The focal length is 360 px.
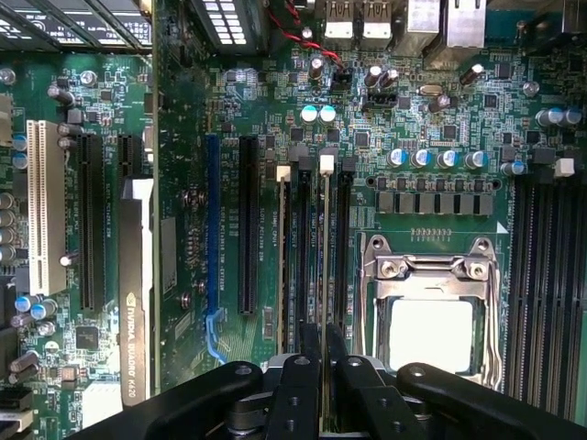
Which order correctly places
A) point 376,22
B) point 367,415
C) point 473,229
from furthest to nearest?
point 473,229 > point 376,22 > point 367,415

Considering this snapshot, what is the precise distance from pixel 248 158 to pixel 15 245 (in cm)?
13.1

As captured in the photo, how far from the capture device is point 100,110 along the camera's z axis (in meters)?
0.186

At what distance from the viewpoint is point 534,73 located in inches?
7.32

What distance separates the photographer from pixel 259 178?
188 millimetres

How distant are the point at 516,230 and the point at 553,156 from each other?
4.1cm

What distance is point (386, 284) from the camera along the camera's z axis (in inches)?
7.32

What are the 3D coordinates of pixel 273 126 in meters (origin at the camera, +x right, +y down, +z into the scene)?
(-0.010, -0.050, 0.187)

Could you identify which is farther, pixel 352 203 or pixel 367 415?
pixel 352 203

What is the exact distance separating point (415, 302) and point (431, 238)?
0.034 metres

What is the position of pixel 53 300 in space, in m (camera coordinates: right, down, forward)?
(-0.128, 0.041, 0.191)

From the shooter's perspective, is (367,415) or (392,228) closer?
(367,415)

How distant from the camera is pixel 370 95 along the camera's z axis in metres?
0.178

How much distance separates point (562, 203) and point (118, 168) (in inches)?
9.03

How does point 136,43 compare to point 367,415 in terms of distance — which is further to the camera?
point 136,43

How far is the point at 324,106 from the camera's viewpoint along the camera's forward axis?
0.178 meters

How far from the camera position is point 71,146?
178 millimetres

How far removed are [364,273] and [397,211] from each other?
0.036m

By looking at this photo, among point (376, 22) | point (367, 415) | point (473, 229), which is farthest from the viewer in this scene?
point (473, 229)

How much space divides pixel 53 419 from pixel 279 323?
14.3 cm

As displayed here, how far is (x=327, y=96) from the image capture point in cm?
18.6

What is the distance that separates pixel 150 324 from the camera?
0.400 feet

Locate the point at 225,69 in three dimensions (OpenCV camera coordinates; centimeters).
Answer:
(-3.5, -8.0, 18.5)
